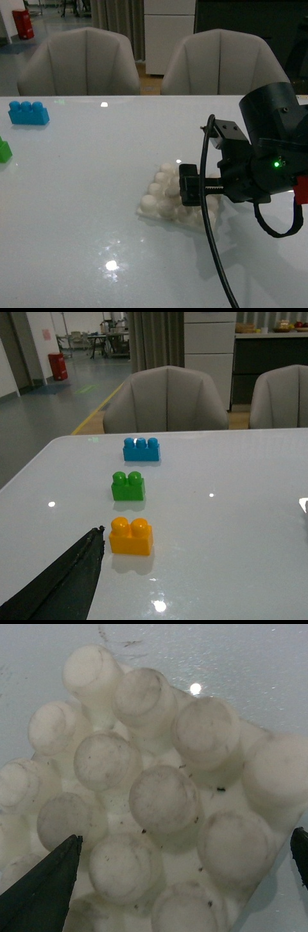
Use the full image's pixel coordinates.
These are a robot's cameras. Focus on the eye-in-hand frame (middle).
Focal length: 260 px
alignment offset from the gripper's centerline to the yellow block near (x=131, y=536) (mm; positive means left and up) ... [+82, -226]
the yellow block near (x=131, y=536) ahead of fingertips along the gripper's axis (mm) ... 223
